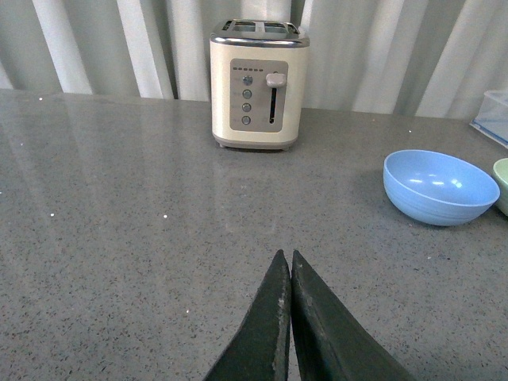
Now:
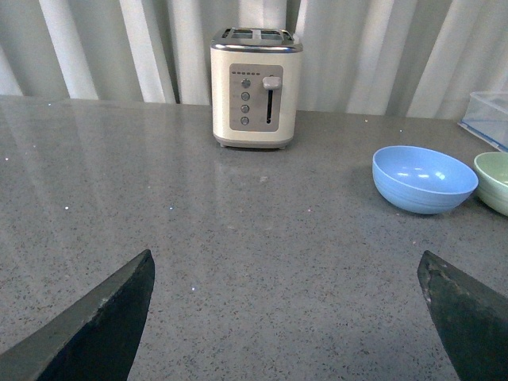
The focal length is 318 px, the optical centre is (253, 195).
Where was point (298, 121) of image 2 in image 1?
[302, 119]
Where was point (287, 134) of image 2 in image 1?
[291, 135]
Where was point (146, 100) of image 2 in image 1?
[142, 95]
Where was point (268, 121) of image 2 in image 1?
[271, 121]
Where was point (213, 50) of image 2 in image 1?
[212, 43]
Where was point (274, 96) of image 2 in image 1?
[278, 94]
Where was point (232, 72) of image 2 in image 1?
[234, 68]
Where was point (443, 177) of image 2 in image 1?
[459, 185]
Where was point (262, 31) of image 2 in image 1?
[265, 23]
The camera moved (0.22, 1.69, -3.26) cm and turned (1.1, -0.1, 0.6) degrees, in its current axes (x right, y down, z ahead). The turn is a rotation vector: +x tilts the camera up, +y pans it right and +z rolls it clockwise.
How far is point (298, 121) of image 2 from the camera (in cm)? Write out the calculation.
Match in image 1: (302, 119)
Lens distortion: small
With the camera's turn undone = (302, 119) rotated by (-1.1, 0.1, -0.6) degrees = (302, 125)
Disparity in x = 302 - 298 = 4 px, too small to triangulate
Estimated depth ≈ 73.3 cm
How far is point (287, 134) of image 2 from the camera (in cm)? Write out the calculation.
Match in image 1: (291, 135)
Lens distortion: small
With the camera's turn undone = (291, 135) rotated by (-1.1, 0.1, -0.6) degrees = (291, 141)
Disparity in y = 141 - 134 = 7 px, too small to triangulate
Estimated depth ≈ 55.6 cm
